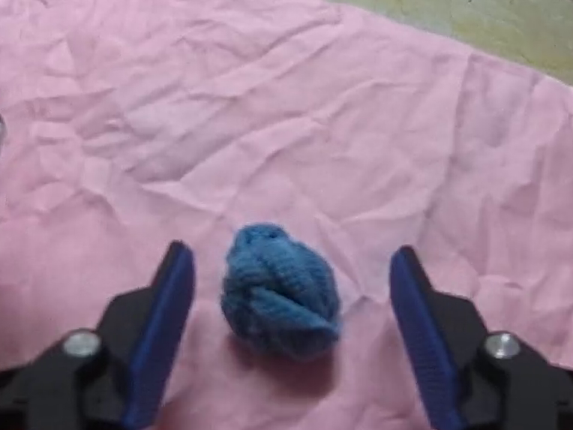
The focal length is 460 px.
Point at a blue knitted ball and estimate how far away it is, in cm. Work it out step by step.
Location: (280, 302)
Opposite edges: (223, 283), (339, 300)
Size in the image = sqrt((339 - 223)^2 + (300 - 283)^2) = 117 px
Physical size ≈ 3.0 cm
Depth = focal length * physical size / size in the image = 460 * 3.0 / 117 = 11.8 cm
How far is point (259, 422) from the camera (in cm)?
11.1
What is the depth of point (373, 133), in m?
0.171
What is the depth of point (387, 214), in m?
0.151
